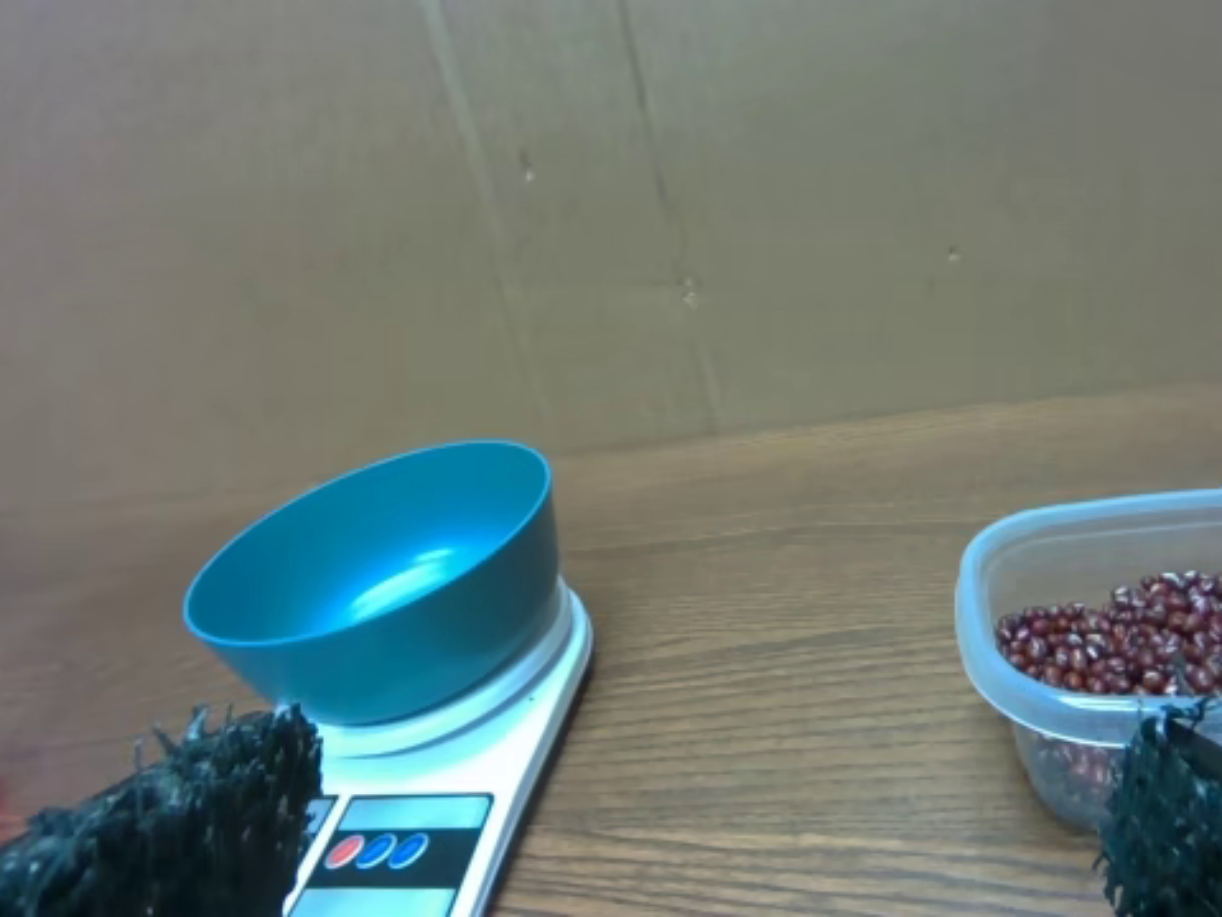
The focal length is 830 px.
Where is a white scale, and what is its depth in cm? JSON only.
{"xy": [434, 775], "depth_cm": 34.2}
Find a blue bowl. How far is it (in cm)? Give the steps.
Position in the image: (342, 648)
Edge pixels: (232, 669), (550, 510)
Size in the image = √((550 - 232)² + (669 - 510)²) = 356 px
True size ≈ 13.8 cm
Distance = focal length · true size / size in the image = 830 · 13.8 / 356 = 32.2 cm
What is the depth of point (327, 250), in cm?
65.9
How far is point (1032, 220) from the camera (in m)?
0.546
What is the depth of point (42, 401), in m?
0.790
